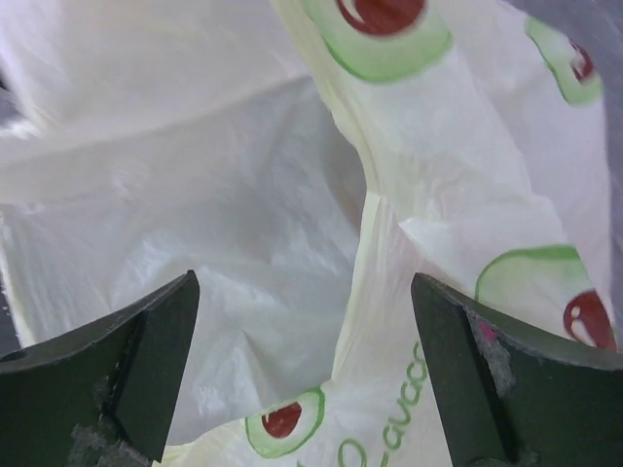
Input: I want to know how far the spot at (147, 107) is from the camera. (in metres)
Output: 0.292 metres
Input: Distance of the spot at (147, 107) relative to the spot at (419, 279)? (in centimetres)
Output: 25.1 centimetres
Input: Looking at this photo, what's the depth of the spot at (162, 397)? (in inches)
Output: 4.5 inches
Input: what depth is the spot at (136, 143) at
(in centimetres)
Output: 29.8 centimetres
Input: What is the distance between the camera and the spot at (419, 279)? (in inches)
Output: 5.7 inches
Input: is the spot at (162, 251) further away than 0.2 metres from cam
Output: yes
